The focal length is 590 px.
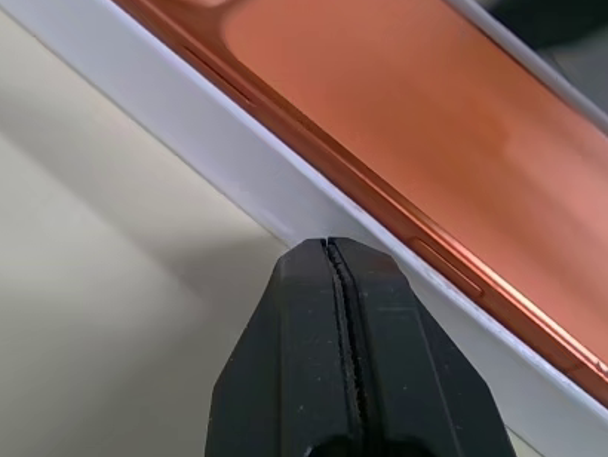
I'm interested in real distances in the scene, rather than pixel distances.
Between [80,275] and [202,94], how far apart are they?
36mm

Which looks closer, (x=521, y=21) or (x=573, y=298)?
(x=573, y=298)

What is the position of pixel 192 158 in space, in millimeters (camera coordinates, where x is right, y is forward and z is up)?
(-21, 111, 14)

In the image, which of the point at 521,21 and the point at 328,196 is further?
the point at 521,21

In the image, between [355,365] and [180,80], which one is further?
[180,80]

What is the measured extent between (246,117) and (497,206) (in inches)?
2.19

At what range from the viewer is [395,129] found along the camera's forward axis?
0.118 meters

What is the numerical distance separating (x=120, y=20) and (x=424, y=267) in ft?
0.222

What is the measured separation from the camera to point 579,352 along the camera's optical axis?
110 millimetres

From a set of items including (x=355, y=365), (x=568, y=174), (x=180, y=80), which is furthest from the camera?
(x=568, y=174)

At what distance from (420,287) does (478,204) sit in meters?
0.025

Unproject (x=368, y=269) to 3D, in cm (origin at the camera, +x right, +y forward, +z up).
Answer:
(0.9, 8.3, -0.6)

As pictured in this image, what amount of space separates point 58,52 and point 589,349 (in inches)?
4.59

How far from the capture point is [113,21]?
9.7 centimetres

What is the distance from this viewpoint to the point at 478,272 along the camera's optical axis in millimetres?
108

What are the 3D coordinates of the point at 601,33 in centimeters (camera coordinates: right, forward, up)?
(8.6, 16.9, 5.6)

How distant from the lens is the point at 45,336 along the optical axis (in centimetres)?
8.8

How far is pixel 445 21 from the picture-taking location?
150mm

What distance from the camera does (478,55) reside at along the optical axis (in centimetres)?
15.0

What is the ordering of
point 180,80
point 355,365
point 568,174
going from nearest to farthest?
point 355,365
point 180,80
point 568,174

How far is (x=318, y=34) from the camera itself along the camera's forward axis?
0.399 ft

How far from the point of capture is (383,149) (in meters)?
0.113
